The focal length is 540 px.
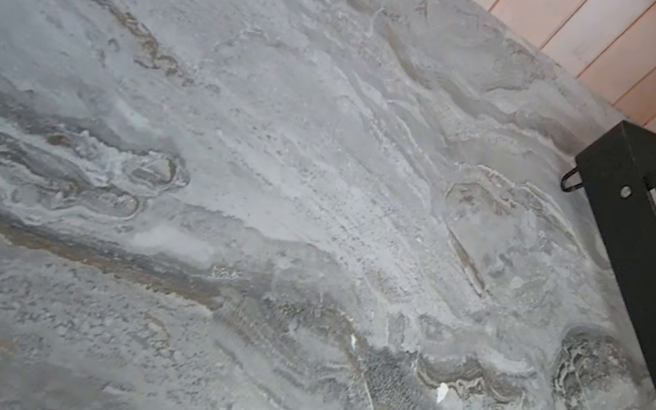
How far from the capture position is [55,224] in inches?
9.90

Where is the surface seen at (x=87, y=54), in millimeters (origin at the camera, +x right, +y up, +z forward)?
(-108, 63, 299)

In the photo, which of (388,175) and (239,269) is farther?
(388,175)

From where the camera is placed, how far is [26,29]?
290mm

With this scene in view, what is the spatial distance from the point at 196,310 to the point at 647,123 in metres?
0.639

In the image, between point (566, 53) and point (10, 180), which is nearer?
point (10, 180)

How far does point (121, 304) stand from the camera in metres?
0.246

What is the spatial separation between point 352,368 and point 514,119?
292mm

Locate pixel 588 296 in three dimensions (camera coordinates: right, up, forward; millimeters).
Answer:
(217, -70, 412)

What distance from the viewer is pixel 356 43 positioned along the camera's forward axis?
40.8 cm

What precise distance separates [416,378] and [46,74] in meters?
0.223

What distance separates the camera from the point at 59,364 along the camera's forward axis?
0.225m

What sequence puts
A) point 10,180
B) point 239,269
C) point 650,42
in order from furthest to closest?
1. point 650,42
2. point 239,269
3. point 10,180

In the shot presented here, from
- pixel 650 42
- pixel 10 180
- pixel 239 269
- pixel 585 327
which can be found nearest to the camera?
pixel 10 180

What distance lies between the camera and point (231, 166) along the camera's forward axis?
0.306 metres

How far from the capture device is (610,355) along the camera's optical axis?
39.0 cm

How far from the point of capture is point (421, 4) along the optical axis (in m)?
0.477

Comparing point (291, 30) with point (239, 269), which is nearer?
point (239, 269)

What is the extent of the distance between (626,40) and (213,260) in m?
0.527

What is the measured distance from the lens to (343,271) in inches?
12.07

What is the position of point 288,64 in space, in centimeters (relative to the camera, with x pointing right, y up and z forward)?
(-2.0, 7.9, 36.3)

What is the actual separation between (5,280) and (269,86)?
171 millimetres

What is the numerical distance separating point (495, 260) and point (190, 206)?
0.208 metres
